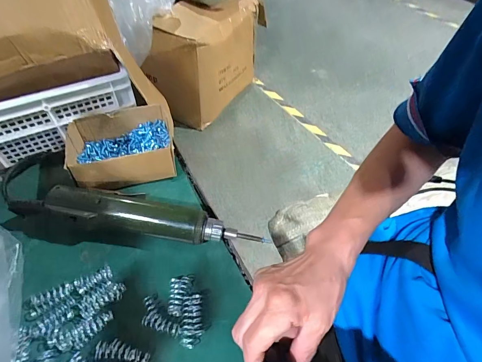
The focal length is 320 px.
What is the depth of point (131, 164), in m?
0.40
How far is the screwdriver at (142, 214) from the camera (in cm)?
36.6
